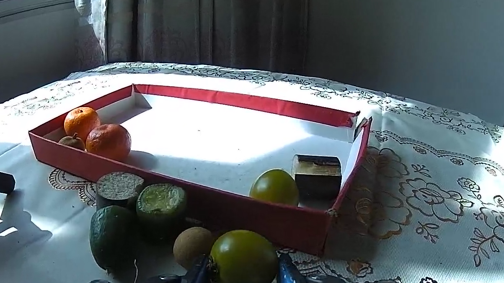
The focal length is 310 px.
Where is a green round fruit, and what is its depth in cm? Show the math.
Pixel: (274, 186)
Endpoints: (254, 182), (298, 189)
Apparent size = sqrt((298 - 254)**2 + (189 - 182)**2) = 45 px
Physical size ~ 3.0 cm
Depth = focal length * physical size / apparent size = 310 * 3.0 / 45 = 20.7 cm
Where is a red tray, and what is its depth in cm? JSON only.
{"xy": [300, 228], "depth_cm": 18.8}
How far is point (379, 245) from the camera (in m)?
0.20
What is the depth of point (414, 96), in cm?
100.8
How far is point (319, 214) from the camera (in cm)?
17.8
